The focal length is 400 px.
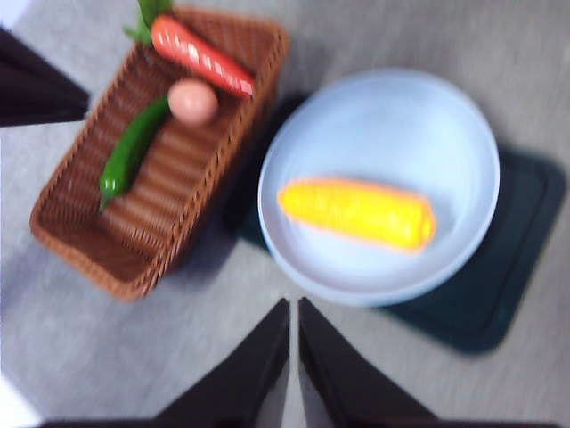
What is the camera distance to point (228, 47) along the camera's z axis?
0.440 meters

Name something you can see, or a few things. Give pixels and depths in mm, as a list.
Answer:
- plate (393, 116): 369 mm
- red-orange carrot (201, 55): 427 mm
- basket (178, 178): 436 mm
- green pepper (131, 148): 441 mm
- corn (356, 210): 313 mm

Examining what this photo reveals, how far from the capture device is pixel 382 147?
0.371 meters

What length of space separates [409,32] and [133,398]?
0.448 metres

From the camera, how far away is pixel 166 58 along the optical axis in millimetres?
468

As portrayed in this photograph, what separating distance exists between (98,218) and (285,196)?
240 millimetres

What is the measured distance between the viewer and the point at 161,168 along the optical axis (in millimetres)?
448

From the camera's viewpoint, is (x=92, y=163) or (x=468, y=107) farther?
(x=92, y=163)

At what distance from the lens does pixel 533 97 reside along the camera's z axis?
0.344 metres

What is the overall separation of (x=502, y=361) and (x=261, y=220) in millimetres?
215

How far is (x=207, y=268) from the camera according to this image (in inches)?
15.59

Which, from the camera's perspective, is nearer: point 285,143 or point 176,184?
point 285,143

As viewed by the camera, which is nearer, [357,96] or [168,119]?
[357,96]

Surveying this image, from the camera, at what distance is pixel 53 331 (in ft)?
1.442

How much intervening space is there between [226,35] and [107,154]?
190 mm

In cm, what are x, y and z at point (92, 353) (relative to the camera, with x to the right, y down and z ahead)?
(-20.4, 14.4, 41.2)

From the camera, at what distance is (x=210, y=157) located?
1.416 feet

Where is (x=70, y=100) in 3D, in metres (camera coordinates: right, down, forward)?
(-0.103, -0.052, 0.187)
